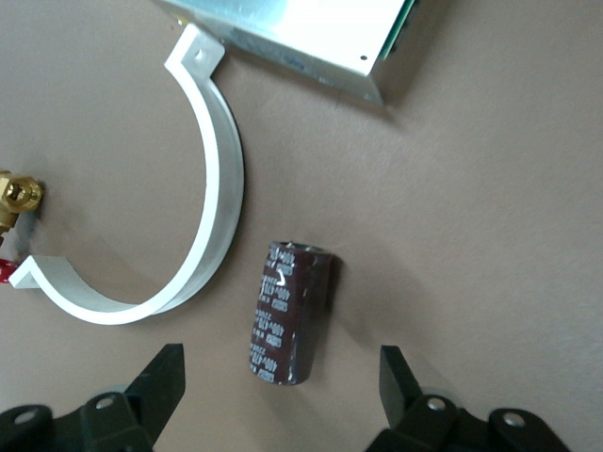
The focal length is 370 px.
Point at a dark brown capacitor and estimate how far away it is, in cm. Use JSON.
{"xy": [290, 312], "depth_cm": 16.0}
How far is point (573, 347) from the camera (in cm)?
14.6
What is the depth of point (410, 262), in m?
0.168
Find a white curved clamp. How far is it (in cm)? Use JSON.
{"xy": [208, 217], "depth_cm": 17.8}
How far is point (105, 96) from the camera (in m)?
0.232
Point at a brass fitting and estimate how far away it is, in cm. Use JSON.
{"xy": [19, 193], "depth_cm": 24.3}
